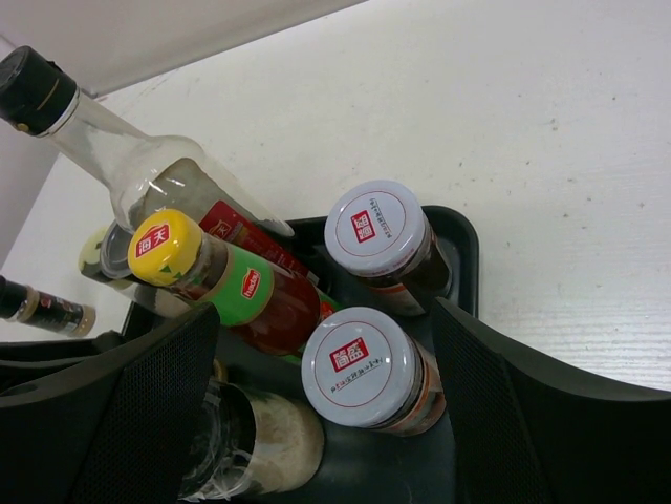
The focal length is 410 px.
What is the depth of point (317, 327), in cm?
24.9
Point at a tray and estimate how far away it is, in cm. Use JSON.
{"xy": [367, 466], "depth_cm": 27.8}
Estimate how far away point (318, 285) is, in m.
0.357
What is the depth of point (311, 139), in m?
0.445
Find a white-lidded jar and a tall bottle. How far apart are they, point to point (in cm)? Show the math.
White-lidded jar: at (371, 378), depth ≈ 20.7 cm
Tall bottle: at (150, 173), depth ≈ 21.1 cm
Offset across the image ≈ 15.4 cm
Depth offset = 21.1 − 20.7 = 0.4 cm
Straight-line distance = √(offset across the image² + depth offset²) = √(15.4² + 0.4²) = 15.4 cm
